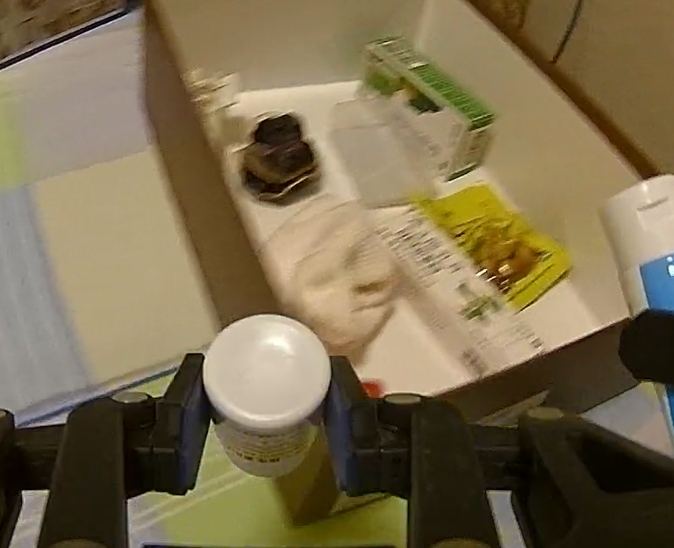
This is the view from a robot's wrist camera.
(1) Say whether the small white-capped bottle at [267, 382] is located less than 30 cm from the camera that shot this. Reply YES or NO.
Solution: YES.
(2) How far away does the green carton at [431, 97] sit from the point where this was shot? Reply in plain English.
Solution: From the viewpoint of this photo, the green carton at [431, 97] is 46.8 cm away.
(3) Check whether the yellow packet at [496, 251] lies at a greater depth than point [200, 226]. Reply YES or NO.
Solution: YES.
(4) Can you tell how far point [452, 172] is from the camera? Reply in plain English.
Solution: The distance from the camera to point [452, 172] is 48.5 cm.
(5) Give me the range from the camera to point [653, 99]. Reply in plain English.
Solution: The range from the camera to point [653, 99] is 80.5 cm.
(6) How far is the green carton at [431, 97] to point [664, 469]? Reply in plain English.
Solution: Measured point to point, the green carton at [431, 97] and point [664, 469] are 42.0 cm apart.
